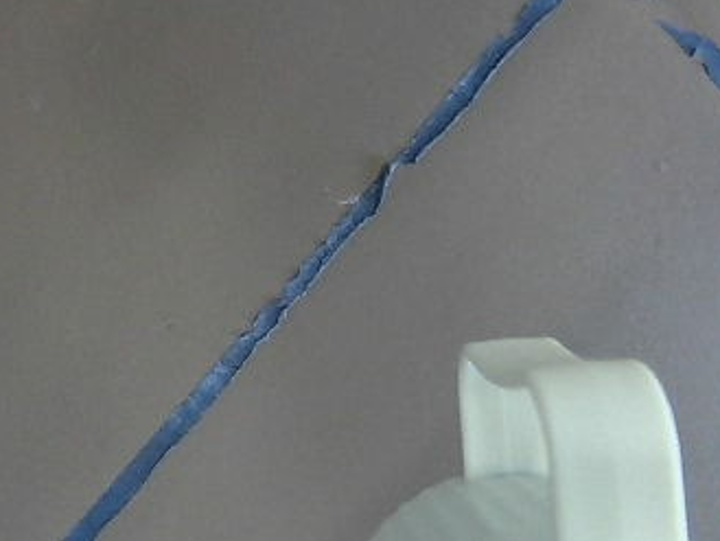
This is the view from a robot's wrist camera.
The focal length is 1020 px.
What depth does the camera see point column 368, row 428 at in centimeters? Return JSON.
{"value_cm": 40.0}
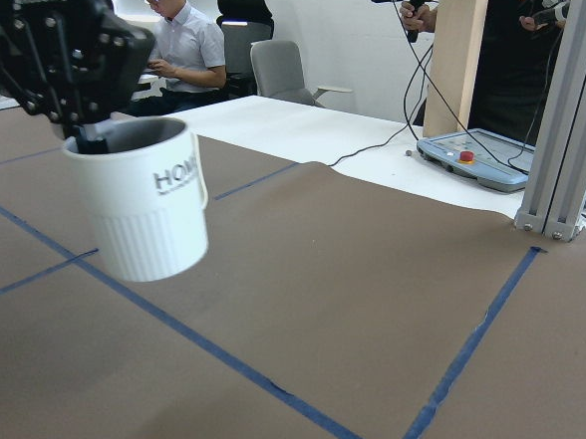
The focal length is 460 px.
What depth does the camera see point column 133, row 52 at in centimeters? Return JSON.
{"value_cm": 28.8}
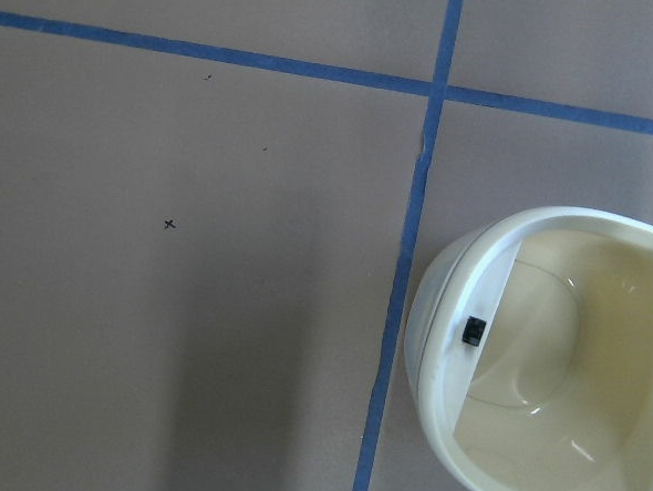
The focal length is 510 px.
What depth does the camera see point column 64, row 80 at in centimeters? Return JSON.
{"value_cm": 36.9}
